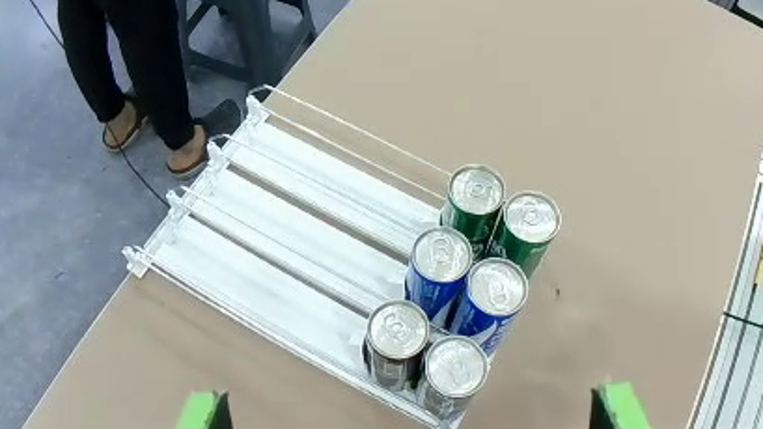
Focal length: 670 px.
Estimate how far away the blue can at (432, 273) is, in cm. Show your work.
True size ≈ 4.8 cm
Edges: (408, 264), (462, 284)
Size in pixels = sqrt((462 - 408)^2 + (284 - 264)^2) = 58 px
Distance from the camera = focal length * true size / size in pixels = 670 * 4.8 / 58 = 55.4 cm
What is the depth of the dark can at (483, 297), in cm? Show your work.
True size ≈ 4.5 cm
Edges: (467, 288), (513, 315)
Size in pixels = sqrt((513 - 467)^2 + (315 - 288)^2) = 53 px
Distance from the camera = focal length * true size / size in pixels = 670 * 4.5 / 53 = 56.9 cm
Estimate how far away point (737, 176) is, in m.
0.800
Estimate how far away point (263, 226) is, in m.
0.710
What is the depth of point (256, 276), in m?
0.681
